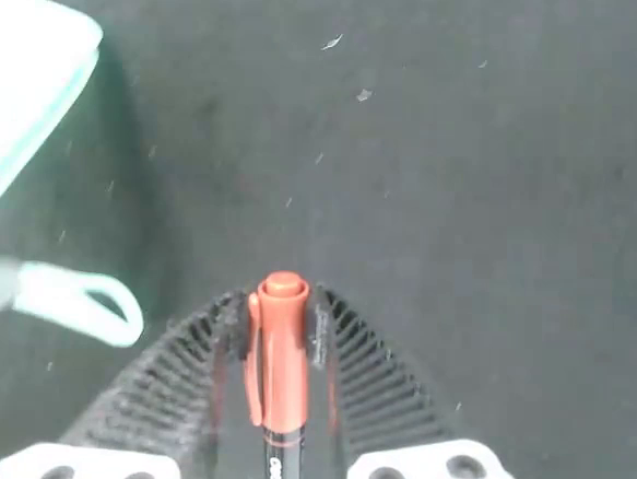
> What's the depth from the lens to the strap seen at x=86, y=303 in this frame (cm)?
It's 26.4cm away.
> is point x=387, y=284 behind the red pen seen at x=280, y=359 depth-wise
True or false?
true
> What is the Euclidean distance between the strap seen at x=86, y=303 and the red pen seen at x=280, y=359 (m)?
roughly 0.176m
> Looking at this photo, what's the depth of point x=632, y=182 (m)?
Approximately 0.263m.
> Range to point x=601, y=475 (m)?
About 0.281m from the camera.
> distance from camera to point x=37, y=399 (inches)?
Somewhere near 10.8in.
